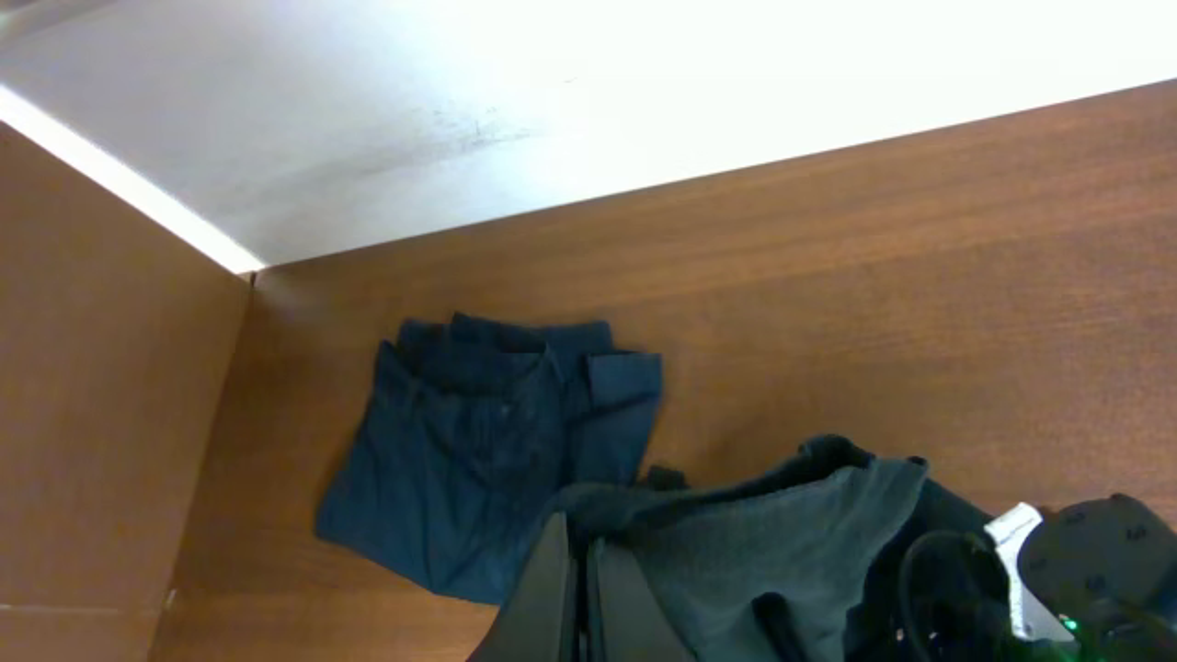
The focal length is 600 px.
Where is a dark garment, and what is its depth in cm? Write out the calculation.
Location: (512, 407)
Endpoints: (439, 593), (538, 330)
Apparent span = √((538 - 439)² + (593 - 330)²) = 281 px
Physical span ≈ 25.6 cm
Distance = focal length × physical span / apparent span = 600 × 25.6 / 281 = 54.7 cm
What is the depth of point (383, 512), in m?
0.564
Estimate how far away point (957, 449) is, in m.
0.483
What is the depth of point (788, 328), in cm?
57.1
